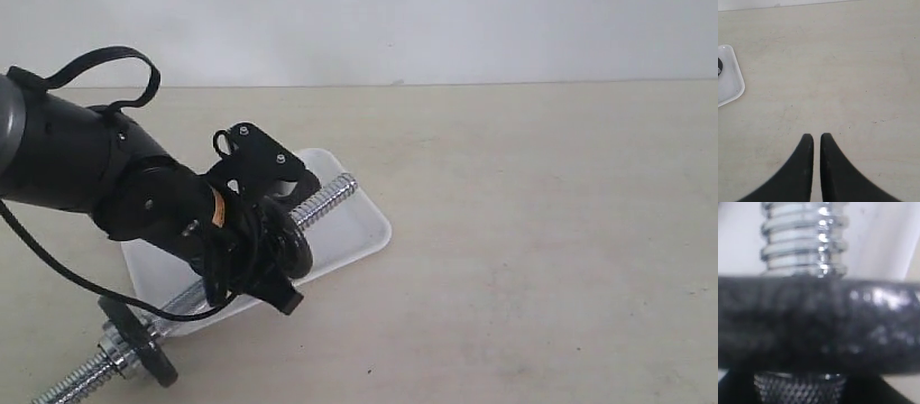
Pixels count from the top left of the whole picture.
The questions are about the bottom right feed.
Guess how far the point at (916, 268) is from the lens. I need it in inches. 6.1 inches.
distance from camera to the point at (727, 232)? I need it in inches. 6.5 inches.
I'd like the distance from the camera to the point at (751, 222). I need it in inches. 6.5 inches.
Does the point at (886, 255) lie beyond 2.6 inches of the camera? Yep.
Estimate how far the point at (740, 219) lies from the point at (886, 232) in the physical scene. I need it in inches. 2.8 inches.
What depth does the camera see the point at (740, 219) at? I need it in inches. 6.5 inches.
